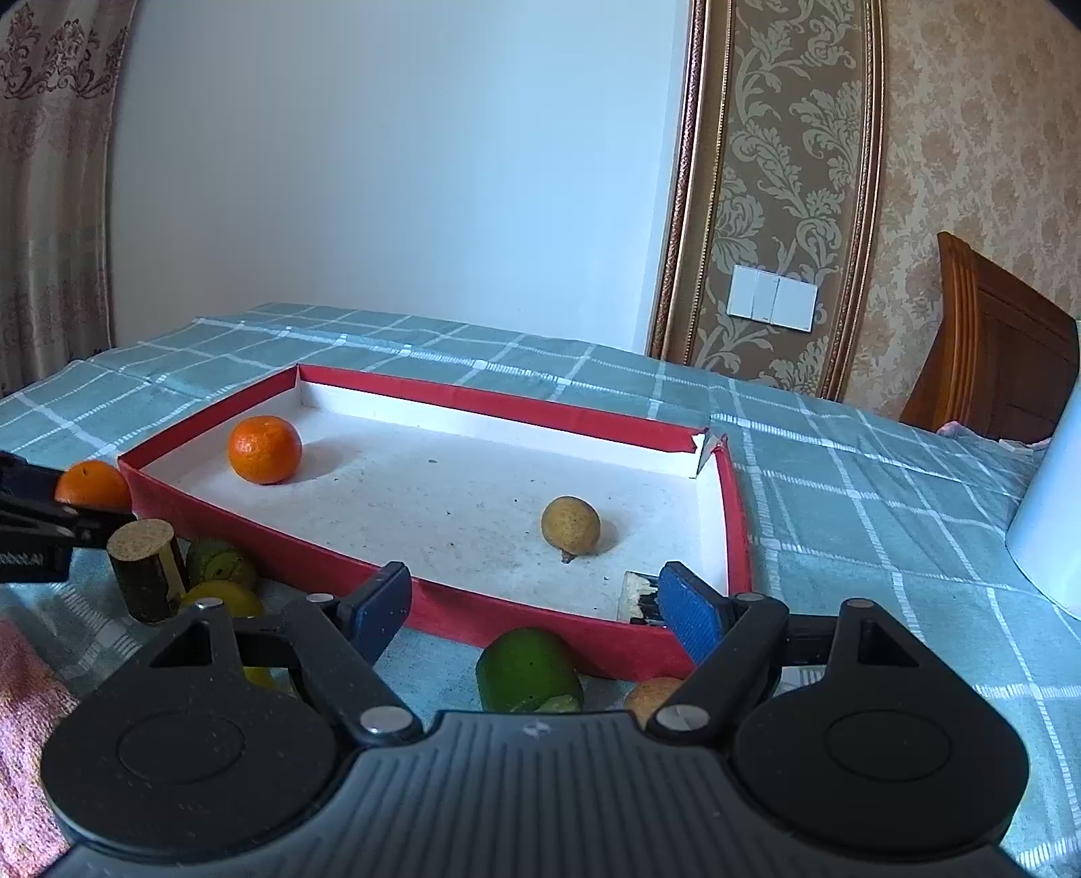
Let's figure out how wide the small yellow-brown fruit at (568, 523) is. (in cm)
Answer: approx. 2.7 centimeters
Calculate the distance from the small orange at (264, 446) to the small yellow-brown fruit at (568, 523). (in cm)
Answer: approx. 17.3 centimeters
